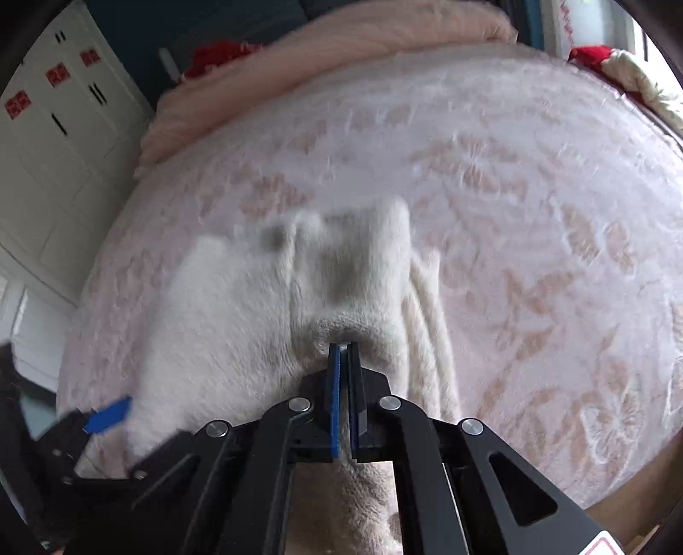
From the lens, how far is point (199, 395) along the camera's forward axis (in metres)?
0.141

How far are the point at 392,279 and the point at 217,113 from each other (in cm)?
95.1

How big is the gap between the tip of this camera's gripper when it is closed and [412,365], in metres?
0.037

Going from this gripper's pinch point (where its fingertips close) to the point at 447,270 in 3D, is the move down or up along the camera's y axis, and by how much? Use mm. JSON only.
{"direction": "up", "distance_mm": 49}

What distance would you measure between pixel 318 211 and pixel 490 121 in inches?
10.64

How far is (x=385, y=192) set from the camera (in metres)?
0.244

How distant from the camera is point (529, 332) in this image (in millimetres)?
151

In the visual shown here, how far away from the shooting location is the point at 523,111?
0.265 metres

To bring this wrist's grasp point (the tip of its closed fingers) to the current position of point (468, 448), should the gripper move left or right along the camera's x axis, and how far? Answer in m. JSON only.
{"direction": "right", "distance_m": 0.033}

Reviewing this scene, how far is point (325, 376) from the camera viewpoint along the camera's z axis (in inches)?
3.86

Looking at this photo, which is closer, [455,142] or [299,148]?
[455,142]

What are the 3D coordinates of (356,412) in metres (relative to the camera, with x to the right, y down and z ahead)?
(0.004, 0.040, 0.076)

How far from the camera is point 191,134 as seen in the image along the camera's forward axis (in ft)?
2.406

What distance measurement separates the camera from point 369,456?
0.210 ft

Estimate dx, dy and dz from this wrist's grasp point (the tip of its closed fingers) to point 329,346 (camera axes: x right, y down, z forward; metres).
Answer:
(-0.008, -0.006, 0.001)

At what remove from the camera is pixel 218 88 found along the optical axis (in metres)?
0.669

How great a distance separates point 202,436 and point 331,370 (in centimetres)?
5.5

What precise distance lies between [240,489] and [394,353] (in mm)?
92

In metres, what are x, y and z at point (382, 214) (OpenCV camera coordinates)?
(0.025, -0.045, 0.161)

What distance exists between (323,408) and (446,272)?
157 mm

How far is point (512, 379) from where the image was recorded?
0.459 ft

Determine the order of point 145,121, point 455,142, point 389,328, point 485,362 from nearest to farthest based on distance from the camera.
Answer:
point 389,328, point 485,362, point 455,142, point 145,121

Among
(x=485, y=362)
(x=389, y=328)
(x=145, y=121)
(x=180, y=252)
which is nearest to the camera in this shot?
(x=389, y=328)

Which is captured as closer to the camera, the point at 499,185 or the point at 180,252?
the point at 499,185

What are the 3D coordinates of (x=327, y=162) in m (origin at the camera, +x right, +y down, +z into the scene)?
(-0.019, -0.154, 0.305)

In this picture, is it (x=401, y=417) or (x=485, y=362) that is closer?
(x=401, y=417)

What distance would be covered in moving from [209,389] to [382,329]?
114 millimetres
